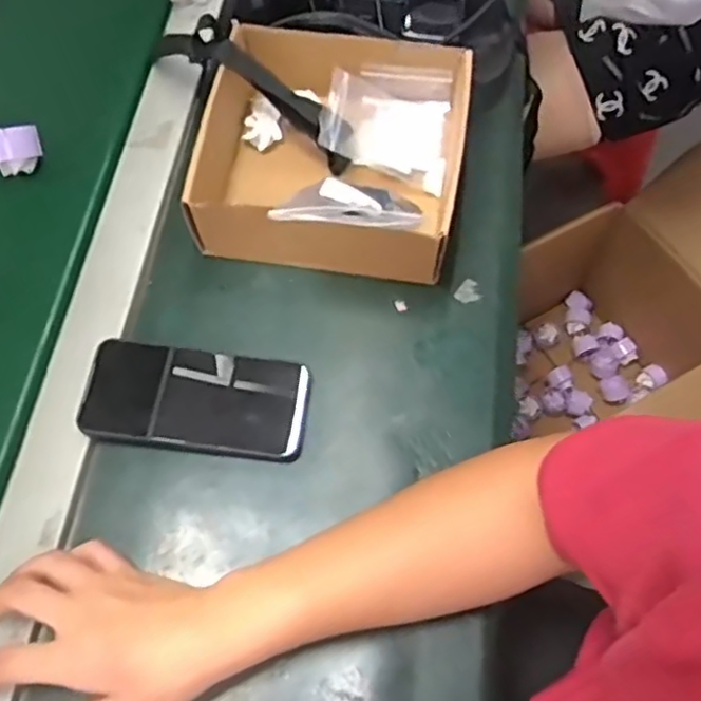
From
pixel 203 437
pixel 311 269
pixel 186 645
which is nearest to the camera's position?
pixel 186 645

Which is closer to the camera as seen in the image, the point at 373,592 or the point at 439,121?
the point at 373,592

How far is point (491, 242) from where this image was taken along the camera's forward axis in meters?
0.614

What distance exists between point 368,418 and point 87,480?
0.208 metres

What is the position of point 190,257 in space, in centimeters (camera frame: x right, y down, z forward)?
(-13.4, -7.8, 60.5)

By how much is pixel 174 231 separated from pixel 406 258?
198 millimetres

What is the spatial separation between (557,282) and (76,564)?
1.104 meters

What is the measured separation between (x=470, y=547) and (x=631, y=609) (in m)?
0.116

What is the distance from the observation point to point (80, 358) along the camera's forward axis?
56.3 centimetres

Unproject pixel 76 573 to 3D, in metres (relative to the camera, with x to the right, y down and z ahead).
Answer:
(-0.175, 0.143, 0.462)

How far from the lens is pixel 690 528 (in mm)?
283

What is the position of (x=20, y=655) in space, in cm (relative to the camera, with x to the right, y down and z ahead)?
(-19.5, 18.0, 42.7)

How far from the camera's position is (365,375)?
558 mm

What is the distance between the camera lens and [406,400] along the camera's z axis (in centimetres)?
54.8

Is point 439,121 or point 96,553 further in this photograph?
point 439,121

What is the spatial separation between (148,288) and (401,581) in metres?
0.311

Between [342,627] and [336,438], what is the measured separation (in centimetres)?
13.9

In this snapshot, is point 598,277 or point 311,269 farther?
point 598,277

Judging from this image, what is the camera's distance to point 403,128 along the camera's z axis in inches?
25.94

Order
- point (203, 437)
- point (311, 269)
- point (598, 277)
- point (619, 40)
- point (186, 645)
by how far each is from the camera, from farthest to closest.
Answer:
point (598, 277), point (619, 40), point (311, 269), point (203, 437), point (186, 645)

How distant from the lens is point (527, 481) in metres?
0.461

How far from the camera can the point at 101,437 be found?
529 millimetres

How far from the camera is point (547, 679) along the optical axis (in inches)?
23.30
